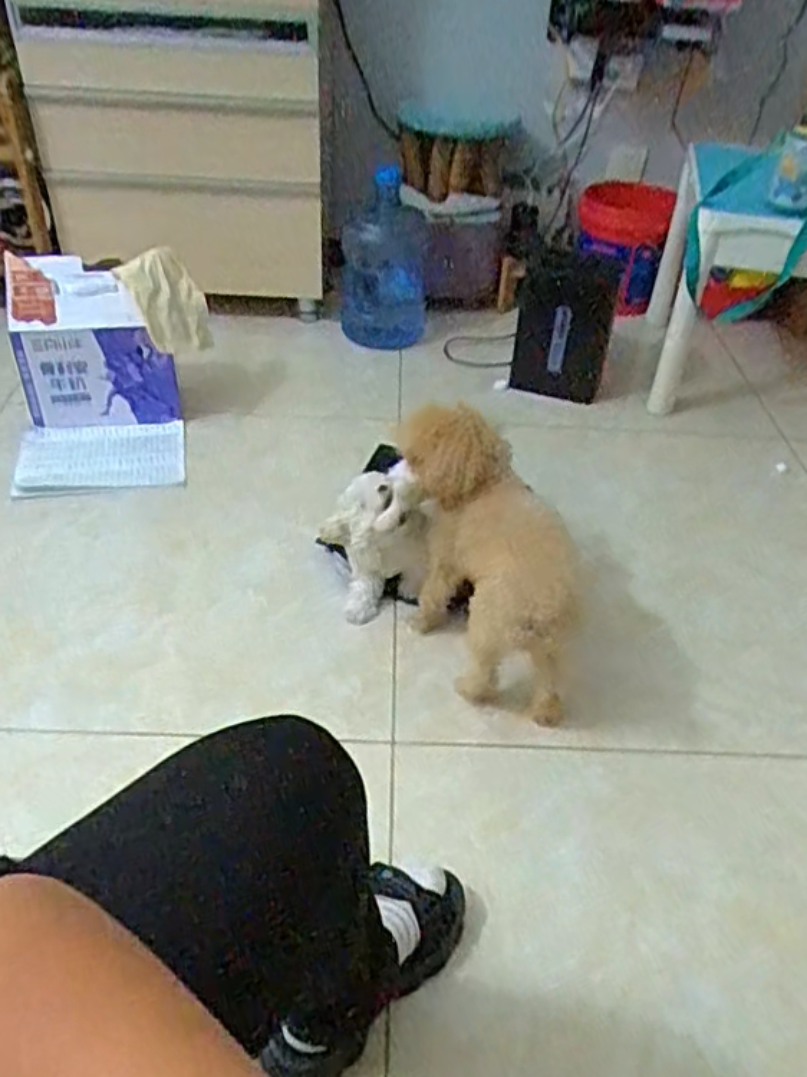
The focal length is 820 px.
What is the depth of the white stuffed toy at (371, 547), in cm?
120.9
